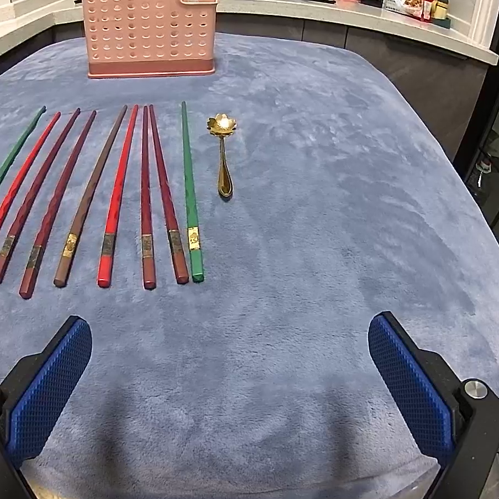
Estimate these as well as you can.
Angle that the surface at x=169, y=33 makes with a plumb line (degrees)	1
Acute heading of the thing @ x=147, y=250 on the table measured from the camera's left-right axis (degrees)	76
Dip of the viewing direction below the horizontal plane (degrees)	49
